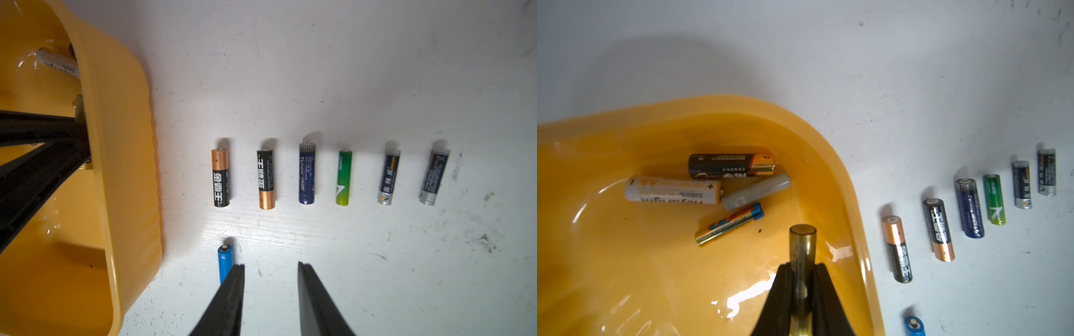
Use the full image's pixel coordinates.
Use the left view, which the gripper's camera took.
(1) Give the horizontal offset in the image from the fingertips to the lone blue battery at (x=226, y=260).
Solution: I'd say 4.0 cm left.
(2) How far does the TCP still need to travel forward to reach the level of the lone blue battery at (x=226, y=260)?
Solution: The lone blue battery at (x=226, y=260): 5.8 cm.
